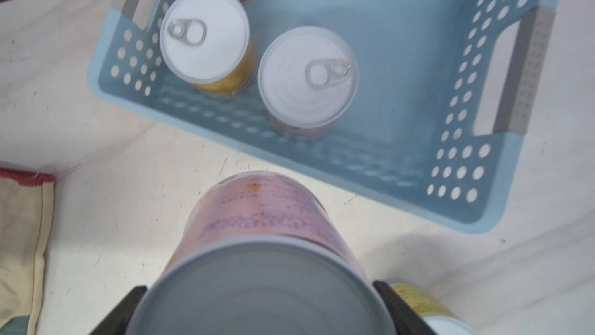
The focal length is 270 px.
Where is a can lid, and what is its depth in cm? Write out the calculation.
Position in the image: (204, 26)
Edges: (165, 61), (243, 9)
Size in pixels = √((243 − 165)² + (61 − 9)²) = 94 px
True size ≈ 7.7 cm
Depth = focal length × true size ÷ size in pixels = 270 × 7.7 ÷ 94 = 22.1 cm
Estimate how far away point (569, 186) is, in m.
0.236
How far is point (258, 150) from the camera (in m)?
0.187
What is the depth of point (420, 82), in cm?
25.8
